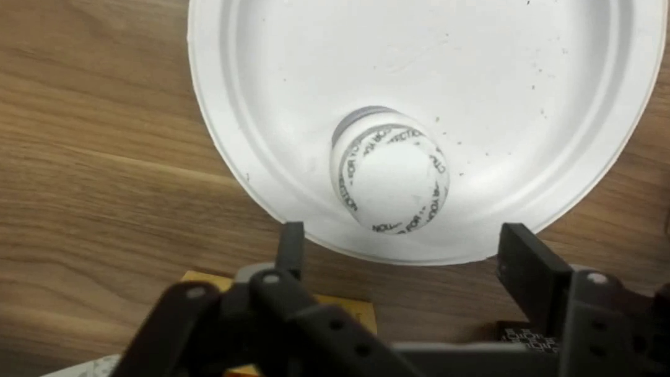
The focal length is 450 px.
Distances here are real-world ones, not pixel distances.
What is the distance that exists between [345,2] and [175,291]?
0.170 meters

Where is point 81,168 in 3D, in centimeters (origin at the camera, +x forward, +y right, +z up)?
(25.1, -14.3, 1.1)

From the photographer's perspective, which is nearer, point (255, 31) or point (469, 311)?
point (255, 31)

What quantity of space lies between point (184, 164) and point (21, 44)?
10.5cm

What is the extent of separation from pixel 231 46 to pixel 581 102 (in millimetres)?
176

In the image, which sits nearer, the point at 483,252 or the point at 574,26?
the point at 574,26

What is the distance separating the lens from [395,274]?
0.264m

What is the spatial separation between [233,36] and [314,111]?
56 mm

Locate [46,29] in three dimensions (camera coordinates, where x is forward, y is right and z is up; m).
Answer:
(0.232, -0.152, 0.084)

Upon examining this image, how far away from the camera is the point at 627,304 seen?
4.57 inches

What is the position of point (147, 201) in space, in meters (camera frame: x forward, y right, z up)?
(0.255, -0.107, -0.007)

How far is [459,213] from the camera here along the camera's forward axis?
9.63 inches

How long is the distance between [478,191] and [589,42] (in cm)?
8.7

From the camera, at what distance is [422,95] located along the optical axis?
0.236 m

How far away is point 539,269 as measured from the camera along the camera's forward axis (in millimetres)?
136

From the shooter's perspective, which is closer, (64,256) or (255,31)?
(255,31)

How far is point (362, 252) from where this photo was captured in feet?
0.817

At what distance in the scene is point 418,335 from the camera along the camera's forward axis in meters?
0.274

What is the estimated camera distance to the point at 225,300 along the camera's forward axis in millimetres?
117

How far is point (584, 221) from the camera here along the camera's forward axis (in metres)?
0.254
